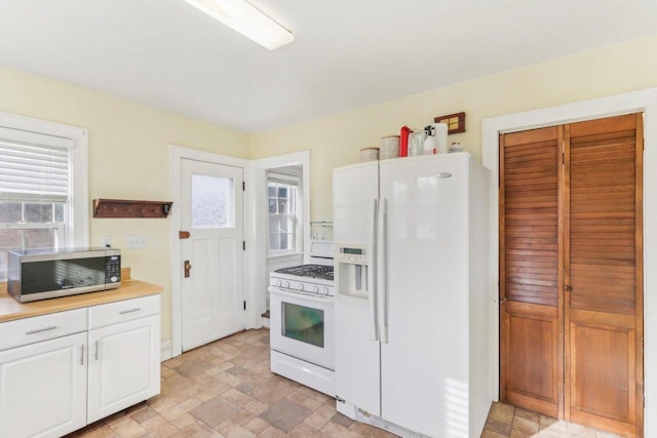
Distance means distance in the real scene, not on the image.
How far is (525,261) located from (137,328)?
9.47 ft

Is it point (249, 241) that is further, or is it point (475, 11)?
point (249, 241)

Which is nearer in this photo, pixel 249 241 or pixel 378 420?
pixel 378 420

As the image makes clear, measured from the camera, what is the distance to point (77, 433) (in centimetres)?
202

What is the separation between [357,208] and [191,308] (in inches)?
89.7

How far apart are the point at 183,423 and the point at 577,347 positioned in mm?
2752

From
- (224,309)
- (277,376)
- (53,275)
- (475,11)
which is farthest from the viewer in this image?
(224,309)

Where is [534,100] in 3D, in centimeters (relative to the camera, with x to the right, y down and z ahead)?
(146, -84, 218)

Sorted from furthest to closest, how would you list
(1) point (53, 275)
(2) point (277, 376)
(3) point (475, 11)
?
1. (2) point (277, 376)
2. (1) point (53, 275)
3. (3) point (475, 11)

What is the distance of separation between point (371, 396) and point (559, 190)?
6.30 ft

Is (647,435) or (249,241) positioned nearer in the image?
(647,435)

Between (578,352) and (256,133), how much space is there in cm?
373

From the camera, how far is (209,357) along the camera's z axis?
3.14 metres

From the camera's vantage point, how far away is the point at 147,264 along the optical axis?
2943 millimetres

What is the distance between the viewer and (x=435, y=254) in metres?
1.84

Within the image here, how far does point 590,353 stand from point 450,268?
1231mm

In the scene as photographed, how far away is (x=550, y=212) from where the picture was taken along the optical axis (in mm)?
2164

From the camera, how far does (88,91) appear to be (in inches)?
101

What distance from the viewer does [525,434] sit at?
78.8 inches

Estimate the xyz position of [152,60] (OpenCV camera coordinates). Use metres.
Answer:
(-1.19, -1.08, 2.09)

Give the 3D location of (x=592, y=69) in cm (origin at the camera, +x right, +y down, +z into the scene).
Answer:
(171, -97, 200)

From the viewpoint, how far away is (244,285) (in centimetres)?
384

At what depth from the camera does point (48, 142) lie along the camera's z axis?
2.35m
